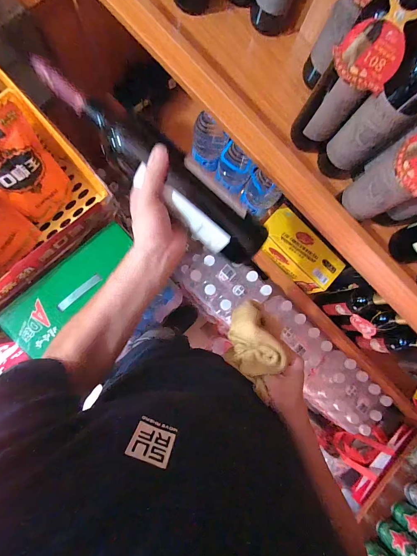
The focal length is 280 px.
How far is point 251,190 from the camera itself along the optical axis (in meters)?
0.734

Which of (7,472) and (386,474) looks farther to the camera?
(386,474)

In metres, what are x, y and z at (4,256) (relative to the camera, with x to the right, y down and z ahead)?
(-0.437, -0.041, 0.603)

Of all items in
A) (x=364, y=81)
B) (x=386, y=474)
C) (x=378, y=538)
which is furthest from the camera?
(x=386, y=474)

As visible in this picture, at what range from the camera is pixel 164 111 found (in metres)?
0.903

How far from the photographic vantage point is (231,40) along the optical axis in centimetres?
59.6

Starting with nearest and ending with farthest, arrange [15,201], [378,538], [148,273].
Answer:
[148,273] < [15,201] < [378,538]

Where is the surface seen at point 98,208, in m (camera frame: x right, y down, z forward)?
(-0.239, -0.147, 0.619)

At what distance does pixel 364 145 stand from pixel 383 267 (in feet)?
0.677

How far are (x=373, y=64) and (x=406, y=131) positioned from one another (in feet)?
0.377

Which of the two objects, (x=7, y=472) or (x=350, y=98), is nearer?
(x=7, y=472)

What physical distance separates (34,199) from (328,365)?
36.80 inches

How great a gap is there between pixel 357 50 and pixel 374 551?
1152 millimetres

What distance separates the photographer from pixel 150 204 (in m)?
0.329

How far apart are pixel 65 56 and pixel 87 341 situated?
726 mm

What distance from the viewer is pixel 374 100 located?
1.321 ft

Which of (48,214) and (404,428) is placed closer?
(48,214)

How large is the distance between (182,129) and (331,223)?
62.3 centimetres

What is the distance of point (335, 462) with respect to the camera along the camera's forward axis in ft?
2.915

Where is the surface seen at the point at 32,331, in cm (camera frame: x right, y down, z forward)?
(-38.2, 12.0, 59.3)

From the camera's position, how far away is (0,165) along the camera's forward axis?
0.530 metres

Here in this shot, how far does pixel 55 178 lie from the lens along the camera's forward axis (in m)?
0.619

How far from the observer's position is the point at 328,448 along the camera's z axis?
921 mm
